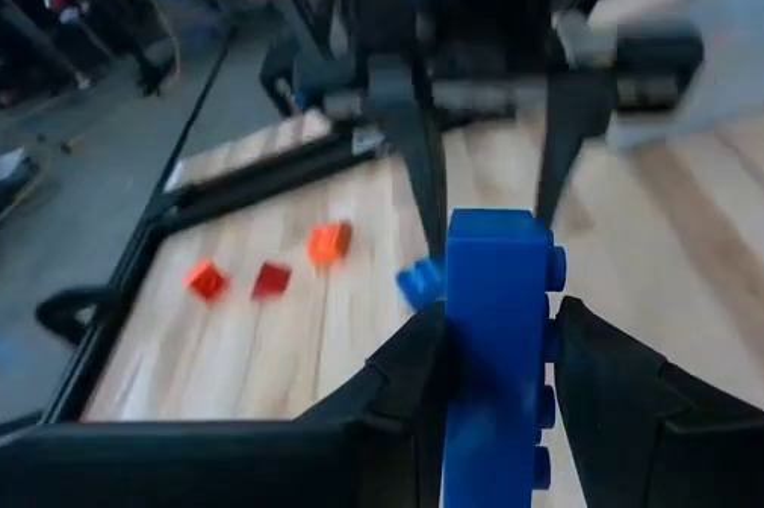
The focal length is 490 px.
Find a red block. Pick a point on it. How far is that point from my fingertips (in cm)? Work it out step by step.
Where the fingertips would meet: pixel (497, 326), depth ≈ 11.0 cm
Red block: pixel (208, 281), depth ≈ 49.4 cm
Ahead = object depth - fingertip depth = 49.4 - 11.0 = 38.4 cm
Right of the fingertips ≈ -25.8 cm
Down from the fingertips ≈ 2.3 cm
Straight-line distance = √(ahead² + right² + down²) = √(38.4² + (-25.8)² + 2.3²) = 46.3 cm
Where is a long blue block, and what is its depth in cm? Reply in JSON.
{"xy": [503, 257], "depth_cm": 9.3}
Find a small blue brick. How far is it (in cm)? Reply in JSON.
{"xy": [422, 278], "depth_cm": 39.5}
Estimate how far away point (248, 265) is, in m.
0.521
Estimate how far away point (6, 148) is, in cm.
420.7
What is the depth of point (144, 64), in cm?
454.9
